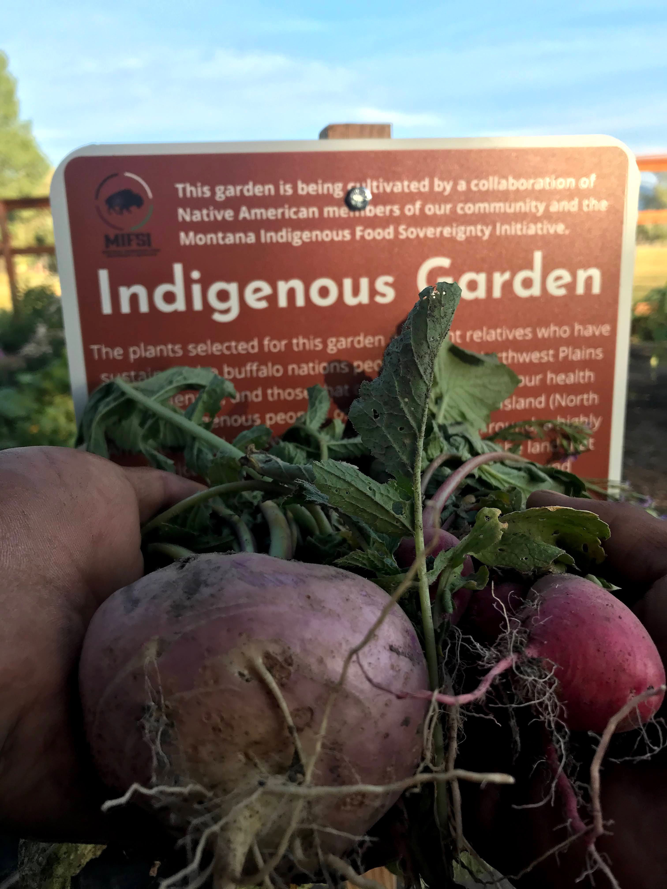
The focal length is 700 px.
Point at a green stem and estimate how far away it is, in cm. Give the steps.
Position in the image: (427, 620)
Opposite edges: (423, 413), (441, 833)
Apparent size = √((441 - 423)² + (833 - 413)²) = 420 px
Real size ≈ 13.3 cm
Distance from the camera = focal length · real size / apparent size = 700 · 13.3 / 420 = 22.2 cm
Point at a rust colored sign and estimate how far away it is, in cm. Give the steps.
Position in the image: (354, 270)
Opposite edges: (60, 257), (630, 279)
Apparent size = √((630 - 60)² + (279 - 257)²) = 570 px
Real size ≈ 36.5 cm
Distance from the camera = focal length · real size / apparent size = 700 · 36.5 / 570 = 44.8 cm
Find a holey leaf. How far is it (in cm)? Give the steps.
Position in the image: (405, 383)
Opposite edges: (380, 458), (440, 282)
Apparent size = √((440 - 380)² + (458 - 282)²) = 186 px
Real size ≈ 6.4 cm
Distance from the camera = focal length · real size / apparent size = 700 · 6.4 / 186 = 24.1 cm
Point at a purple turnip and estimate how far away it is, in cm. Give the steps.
Position in the image: (253, 705)
Opposite edges: (85, 646), (419, 761)
Apparent size = √((419 - 85)² + (761 - 646)²) = 353 px
Real size ≈ 10.2 cm
Distance from the camera = focal length · real size / apparent size = 700 · 10.2 / 353 = 20.2 cm
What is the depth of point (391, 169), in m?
0.440
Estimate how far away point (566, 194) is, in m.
0.457
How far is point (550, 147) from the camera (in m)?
0.448
